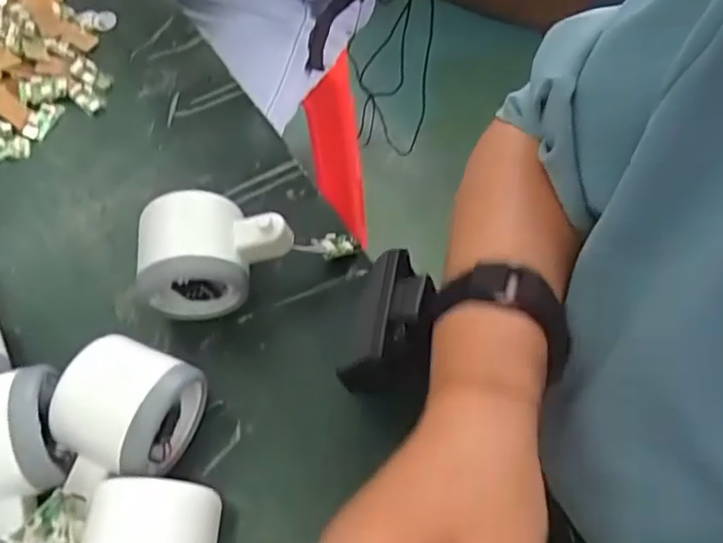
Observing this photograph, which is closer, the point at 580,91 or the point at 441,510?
the point at 441,510

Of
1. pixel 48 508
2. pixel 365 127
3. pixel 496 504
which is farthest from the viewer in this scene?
pixel 365 127

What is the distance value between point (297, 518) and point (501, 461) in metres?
0.147

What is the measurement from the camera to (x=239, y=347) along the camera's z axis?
1.146ft

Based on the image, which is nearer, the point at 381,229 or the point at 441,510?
the point at 441,510

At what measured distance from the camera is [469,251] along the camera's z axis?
0.342 meters

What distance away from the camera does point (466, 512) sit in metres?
0.204

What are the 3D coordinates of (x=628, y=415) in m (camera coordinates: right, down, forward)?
(0.111, 0.060, 0.255)

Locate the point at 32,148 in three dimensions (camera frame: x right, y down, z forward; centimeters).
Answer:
(-22.0, -8.3, 40.7)

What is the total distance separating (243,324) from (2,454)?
13.4 centimetres

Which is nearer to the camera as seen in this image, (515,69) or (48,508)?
(48,508)

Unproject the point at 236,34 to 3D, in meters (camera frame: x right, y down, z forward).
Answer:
(-0.140, -0.267, 0.687)

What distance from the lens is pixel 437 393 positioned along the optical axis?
0.240 metres

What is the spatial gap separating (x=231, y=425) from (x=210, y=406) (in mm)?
16

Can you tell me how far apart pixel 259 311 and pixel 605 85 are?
8.57 inches

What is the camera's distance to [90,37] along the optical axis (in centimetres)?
44.7

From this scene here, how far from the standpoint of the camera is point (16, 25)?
43.3cm

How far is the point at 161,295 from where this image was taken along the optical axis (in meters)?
0.327

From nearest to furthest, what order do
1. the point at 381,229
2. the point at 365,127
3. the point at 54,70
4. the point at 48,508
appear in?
the point at 48,508 → the point at 54,70 → the point at 365,127 → the point at 381,229

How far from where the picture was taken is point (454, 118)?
1.317 metres

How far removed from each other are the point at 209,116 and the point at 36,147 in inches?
4.58

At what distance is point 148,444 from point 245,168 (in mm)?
191

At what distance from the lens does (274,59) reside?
709 mm
